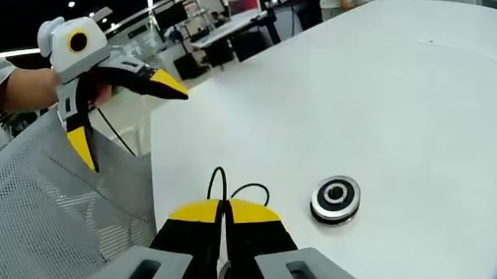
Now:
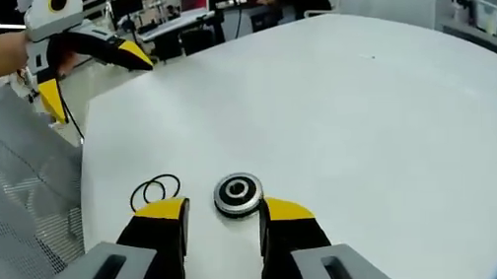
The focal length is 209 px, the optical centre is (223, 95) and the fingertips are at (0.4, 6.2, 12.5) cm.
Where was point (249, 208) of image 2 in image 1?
[348, 213]
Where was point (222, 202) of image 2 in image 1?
[320, 208]
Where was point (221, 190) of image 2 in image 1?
[319, 196]
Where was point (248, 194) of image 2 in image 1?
[348, 199]
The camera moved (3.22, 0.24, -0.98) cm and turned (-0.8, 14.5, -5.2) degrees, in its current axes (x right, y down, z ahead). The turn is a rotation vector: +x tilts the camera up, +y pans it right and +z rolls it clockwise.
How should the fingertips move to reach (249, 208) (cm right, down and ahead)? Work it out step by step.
Match in image 1: (348, 213)
Lens distortion: too large to triangulate
Depth ≈ 14.5 cm
Right of the camera ≈ 2.0 cm
Down from the camera ≈ 8.9 cm
From the fingertips = (right, down, depth) - fingertips = (2.0, 8.9, 14.5) - (0.4, 6.2, 12.5) = (1.6, 2.7, 2.0) cm
Between the fingers? no
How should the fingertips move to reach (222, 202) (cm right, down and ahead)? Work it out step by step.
Match in image 1: (320, 208)
Lens distortion: too large to triangulate
Depth ≈ 15.3 cm
Right of the camera ≈ -0.1 cm
Down from the camera ≈ 8.7 cm
From the fingertips = (right, down, depth) - fingertips = (-0.1, 8.7, 15.3) - (0.4, 6.2, 12.5) = (-0.5, 2.5, 2.8) cm
Between the fingers? no
